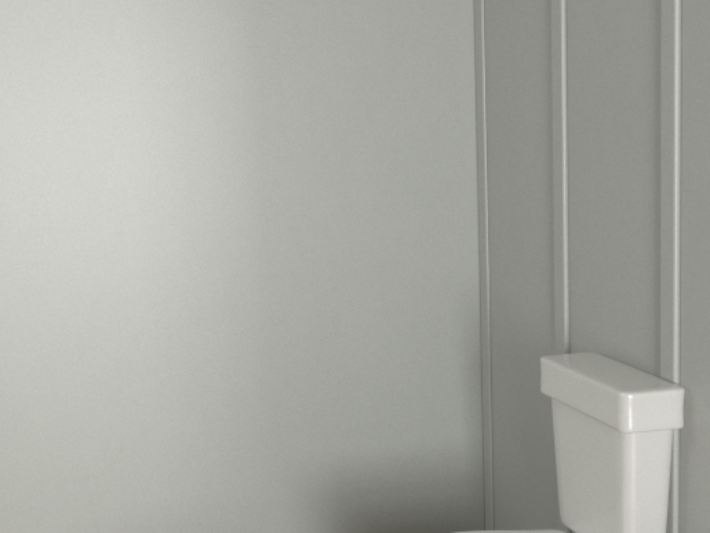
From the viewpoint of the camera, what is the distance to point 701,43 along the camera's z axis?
2.16 metres

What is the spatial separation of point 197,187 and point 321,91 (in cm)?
37

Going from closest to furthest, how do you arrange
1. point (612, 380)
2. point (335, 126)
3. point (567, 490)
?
point (612, 380), point (567, 490), point (335, 126)

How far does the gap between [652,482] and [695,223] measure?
0.47 meters

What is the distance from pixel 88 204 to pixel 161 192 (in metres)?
0.17

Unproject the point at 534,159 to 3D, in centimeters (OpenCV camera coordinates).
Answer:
(39, -24, 276)

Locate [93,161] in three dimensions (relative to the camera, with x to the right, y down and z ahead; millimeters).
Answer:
(-594, -240, 2731)

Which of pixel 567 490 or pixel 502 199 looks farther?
pixel 502 199

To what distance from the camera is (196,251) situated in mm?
2837

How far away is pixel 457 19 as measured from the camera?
2.96m

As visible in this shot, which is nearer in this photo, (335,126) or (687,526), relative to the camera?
(687,526)

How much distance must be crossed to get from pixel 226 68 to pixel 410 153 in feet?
1.62

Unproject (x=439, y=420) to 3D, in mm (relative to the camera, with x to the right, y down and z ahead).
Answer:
(204, 384, 3093)

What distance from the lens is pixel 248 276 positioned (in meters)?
2.89

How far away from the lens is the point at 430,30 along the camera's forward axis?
9.67 ft

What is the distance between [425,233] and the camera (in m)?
3.01

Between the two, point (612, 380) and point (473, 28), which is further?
point (473, 28)

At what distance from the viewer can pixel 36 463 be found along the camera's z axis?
2.78 meters

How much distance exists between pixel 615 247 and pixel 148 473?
119cm

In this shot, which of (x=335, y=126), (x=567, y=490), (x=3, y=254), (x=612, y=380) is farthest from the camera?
(x=335, y=126)

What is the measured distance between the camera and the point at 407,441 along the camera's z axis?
3072 mm

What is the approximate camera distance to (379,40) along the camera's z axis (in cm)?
291

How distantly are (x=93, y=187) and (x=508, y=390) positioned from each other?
110 cm
